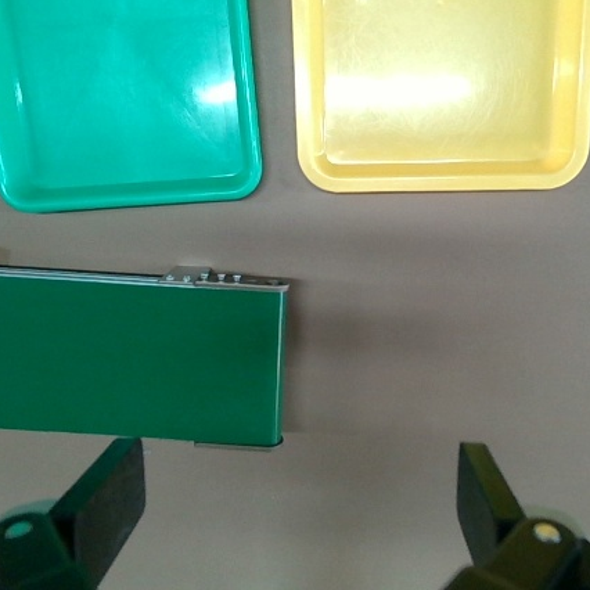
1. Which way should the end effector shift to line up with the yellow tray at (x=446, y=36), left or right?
Right.
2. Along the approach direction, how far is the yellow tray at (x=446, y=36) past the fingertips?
353 millimetres.
